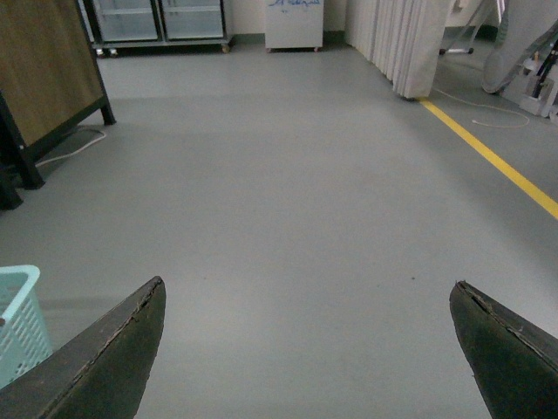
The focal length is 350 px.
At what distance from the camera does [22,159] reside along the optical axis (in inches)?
47.67

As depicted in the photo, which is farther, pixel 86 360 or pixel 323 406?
pixel 323 406

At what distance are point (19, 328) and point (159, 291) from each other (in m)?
0.649

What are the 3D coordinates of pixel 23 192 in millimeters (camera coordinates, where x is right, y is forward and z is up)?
(-917, 1230, 76)

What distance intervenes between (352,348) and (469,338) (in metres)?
0.665

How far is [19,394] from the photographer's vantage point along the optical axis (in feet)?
0.194

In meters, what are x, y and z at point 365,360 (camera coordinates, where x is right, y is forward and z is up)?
(0.170, 0.679, -0.289)

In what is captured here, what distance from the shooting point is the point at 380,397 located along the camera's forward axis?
0.617 meters

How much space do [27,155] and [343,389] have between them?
4.264 ft

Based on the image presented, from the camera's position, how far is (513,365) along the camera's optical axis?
7.6cm

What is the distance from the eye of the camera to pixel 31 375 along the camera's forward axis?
2.48 inches

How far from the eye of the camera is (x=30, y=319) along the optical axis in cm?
61.1

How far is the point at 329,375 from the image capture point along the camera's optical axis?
25.82 inches

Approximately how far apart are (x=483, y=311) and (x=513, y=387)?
0.055ft

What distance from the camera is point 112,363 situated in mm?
72
